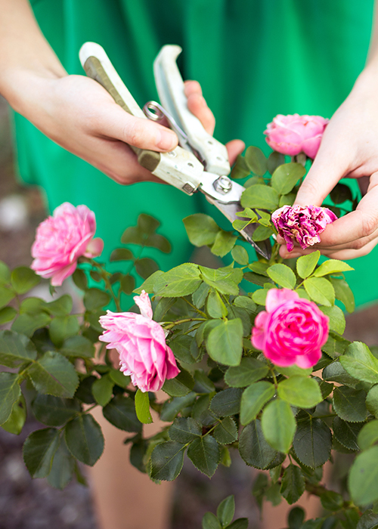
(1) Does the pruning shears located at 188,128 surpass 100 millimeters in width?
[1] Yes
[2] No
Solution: 2
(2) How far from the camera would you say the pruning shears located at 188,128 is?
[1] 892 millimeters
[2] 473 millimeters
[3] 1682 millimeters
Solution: 2
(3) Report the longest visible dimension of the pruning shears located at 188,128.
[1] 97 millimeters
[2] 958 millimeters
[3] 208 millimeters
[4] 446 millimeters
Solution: 3
